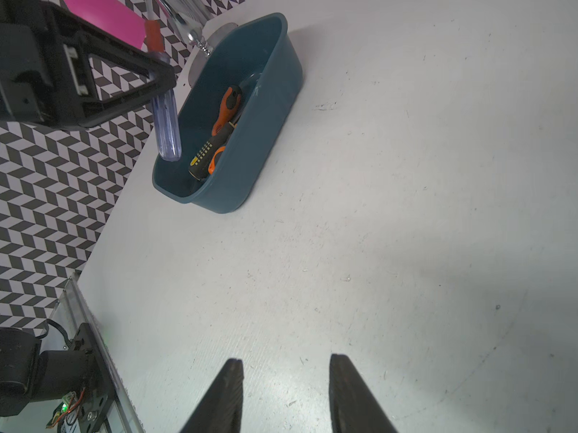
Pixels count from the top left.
<question>right shift needed to reach the teal storage box seen at 256,50?</question>
<answer>no</answer>
<question>Forward gap along the tool axis between gripper tips and the teal storage box seen at 256,50 (cm)? No need to be exact.</question>
<answer>about 36 cm</answer>
<question>how much up/down does the arm need to go, in the tool frame, to face the teal storage box seen at 256,50 straight on
Give it in cm. No need to be exact.</question>
<answer>up: 14 cm</answer>
